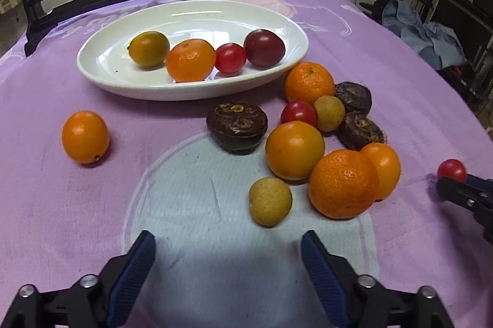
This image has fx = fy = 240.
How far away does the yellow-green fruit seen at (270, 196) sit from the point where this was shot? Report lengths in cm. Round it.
13 cm.
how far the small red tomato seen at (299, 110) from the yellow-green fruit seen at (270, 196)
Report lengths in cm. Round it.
7 cm.
